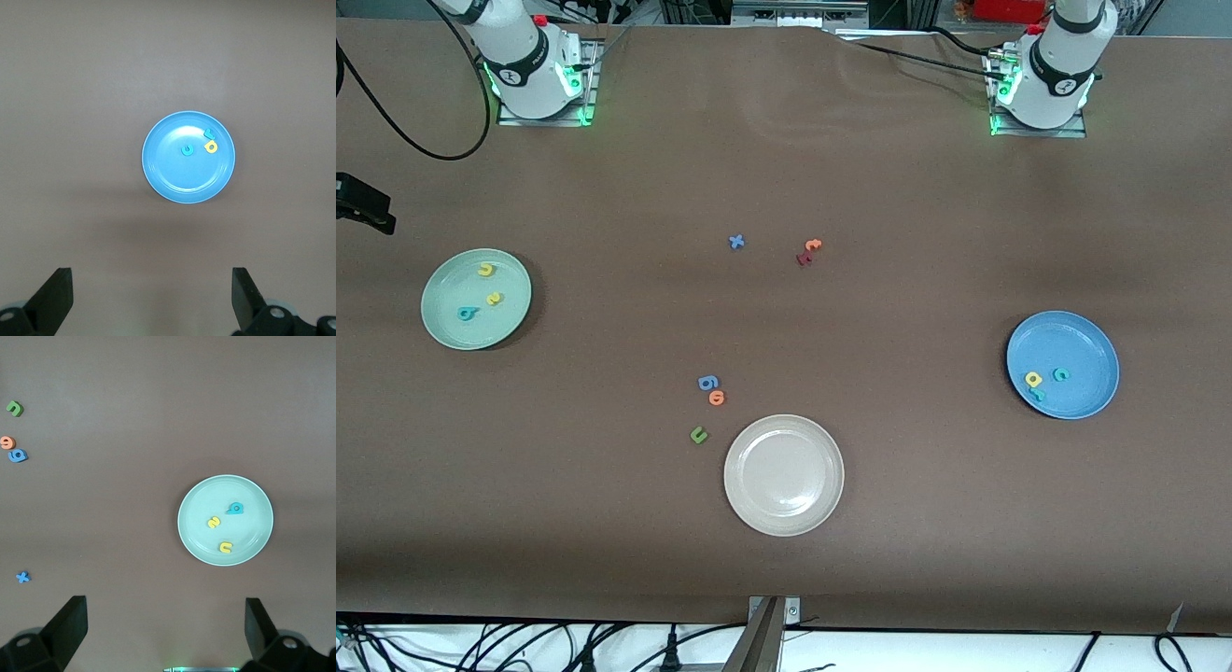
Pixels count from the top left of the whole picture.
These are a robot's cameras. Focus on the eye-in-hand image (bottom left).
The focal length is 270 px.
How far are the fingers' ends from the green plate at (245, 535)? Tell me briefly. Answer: About 44.7 centimetres.
